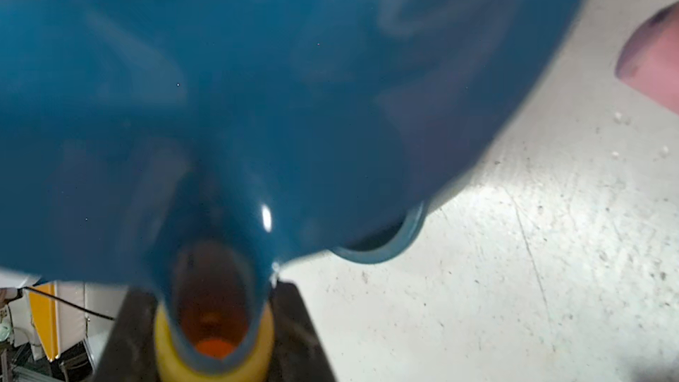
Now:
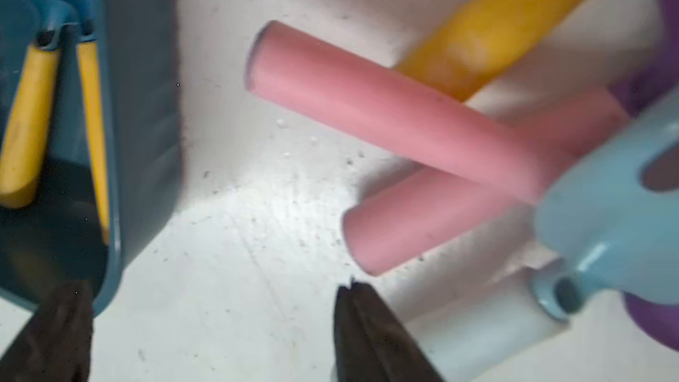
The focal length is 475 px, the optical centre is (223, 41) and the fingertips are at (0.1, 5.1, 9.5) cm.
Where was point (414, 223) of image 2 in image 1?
out of view
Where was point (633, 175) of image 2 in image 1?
out of view
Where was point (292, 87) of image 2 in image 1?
out of view
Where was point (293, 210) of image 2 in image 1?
[602, 218]
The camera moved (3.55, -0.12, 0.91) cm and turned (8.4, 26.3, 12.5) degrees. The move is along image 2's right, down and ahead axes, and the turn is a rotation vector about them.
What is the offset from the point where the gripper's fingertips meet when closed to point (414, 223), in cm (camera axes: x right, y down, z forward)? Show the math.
Match in image 1: out of view, so can't triangulate
Estimated depth ≈ 17.2 cm
Right of the camera ≈ 7.0 cm
Down from the camera ≈ 6.1 cm
Offset = (right, down, depth) - fingertips = (7.0, 6.1, 17.2) - (0.1, 5.1, 9.5) = (6.9, 1.0, 7.7) cm
Between the fingers? no
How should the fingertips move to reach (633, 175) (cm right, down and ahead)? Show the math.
Match in image 1: out of view, so can't triangulate
Estimated depth ≈ 11.8 cm
Right of the camera ≈ 10.2 cm
Down from the camera ≈ 3.1 cm
Offset = (right, down, depth) - fingertips = (10.2, 3.1, 11.8) - (0.1, 5.1, 9.5) = (10.1, -2.0, 2.3) cm
Between the fingers? no
